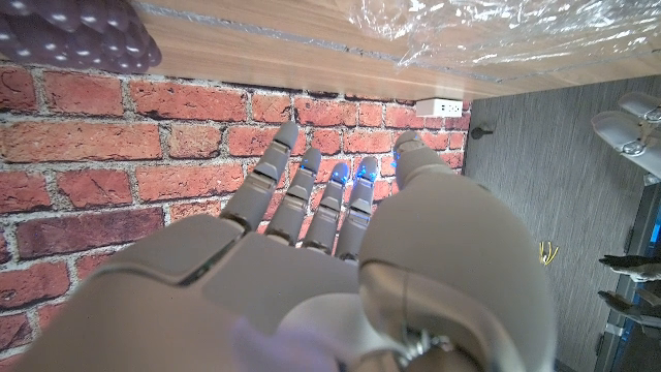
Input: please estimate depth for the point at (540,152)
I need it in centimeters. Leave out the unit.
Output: 155.6
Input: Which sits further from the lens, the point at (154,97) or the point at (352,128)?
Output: point at (352,128)
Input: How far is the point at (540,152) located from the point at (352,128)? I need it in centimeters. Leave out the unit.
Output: 163.9
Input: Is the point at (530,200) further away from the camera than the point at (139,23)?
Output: yes
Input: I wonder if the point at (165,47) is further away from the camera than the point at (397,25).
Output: yes
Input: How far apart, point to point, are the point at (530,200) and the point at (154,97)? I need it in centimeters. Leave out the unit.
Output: 211.2
